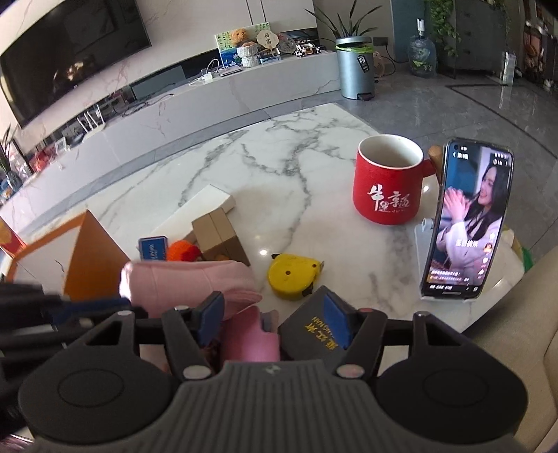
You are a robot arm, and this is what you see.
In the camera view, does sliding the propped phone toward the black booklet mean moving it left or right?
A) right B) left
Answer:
B) left
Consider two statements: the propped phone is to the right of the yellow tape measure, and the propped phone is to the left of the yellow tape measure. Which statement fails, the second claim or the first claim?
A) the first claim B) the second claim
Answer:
B) the second claim
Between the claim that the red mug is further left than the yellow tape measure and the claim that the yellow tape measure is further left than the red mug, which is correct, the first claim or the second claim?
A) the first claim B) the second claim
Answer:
B) the second claim
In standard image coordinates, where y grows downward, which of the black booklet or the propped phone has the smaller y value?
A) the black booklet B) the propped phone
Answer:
B) the propped phone
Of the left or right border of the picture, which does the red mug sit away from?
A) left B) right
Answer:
A) left
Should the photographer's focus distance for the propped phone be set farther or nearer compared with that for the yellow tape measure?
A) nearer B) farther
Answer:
A) nearer
